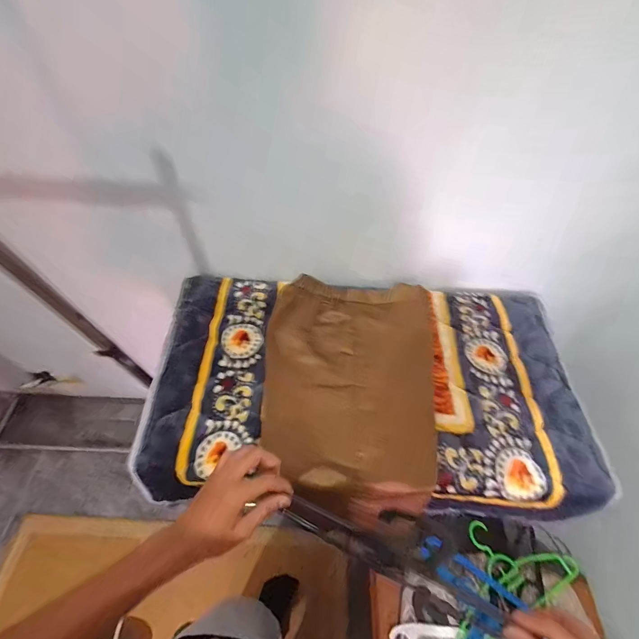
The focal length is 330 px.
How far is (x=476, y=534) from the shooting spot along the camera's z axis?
83.7cm

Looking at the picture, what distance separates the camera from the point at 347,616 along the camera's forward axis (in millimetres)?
1083

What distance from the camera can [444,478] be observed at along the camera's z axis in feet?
1.723

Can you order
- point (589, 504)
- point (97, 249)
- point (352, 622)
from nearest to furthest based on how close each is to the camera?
1. point (589, 504)
2. point (97, 249)
3. point (352, 622)

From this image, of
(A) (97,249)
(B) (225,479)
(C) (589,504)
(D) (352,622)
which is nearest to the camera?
(B) (225,479)

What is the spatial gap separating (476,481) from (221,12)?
2.690 feet

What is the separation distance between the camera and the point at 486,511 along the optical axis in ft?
2.020

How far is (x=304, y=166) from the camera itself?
64.3cm

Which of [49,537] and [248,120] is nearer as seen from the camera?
[248,120]

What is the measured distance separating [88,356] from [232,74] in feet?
4.127

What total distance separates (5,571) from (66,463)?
328 mm

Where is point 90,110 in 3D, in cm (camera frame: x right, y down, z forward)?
(-37.7, -34.5, 54.9)

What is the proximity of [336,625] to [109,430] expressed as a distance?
119.3cm

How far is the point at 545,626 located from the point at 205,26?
2.803 feet

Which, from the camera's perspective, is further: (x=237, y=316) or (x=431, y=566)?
(x=431, y=566)

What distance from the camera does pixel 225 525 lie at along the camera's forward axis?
1.179 ft

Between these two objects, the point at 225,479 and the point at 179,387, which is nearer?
the point at 225,479

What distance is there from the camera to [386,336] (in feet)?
2.110

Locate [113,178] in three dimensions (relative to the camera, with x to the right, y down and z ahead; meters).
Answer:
(-0.380, -0.260, 0.613)

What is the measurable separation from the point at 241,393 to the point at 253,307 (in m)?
0.191

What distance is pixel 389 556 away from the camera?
0.825 meters

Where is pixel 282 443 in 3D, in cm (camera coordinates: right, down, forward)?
(-6.2, 20.6, 55.2)

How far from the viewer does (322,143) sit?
640 mm
